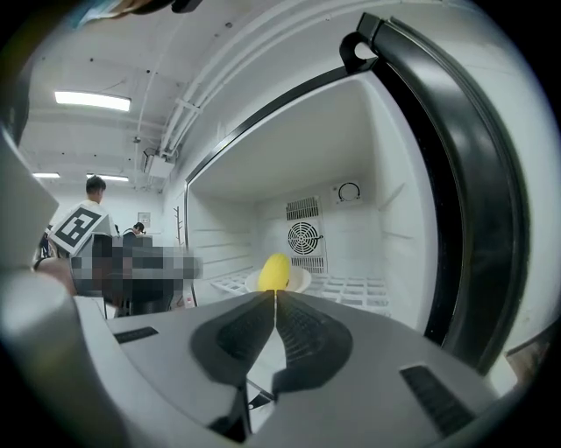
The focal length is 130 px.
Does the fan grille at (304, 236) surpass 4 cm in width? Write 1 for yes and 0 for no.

1

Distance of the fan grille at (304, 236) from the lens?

31.4 cm or so.

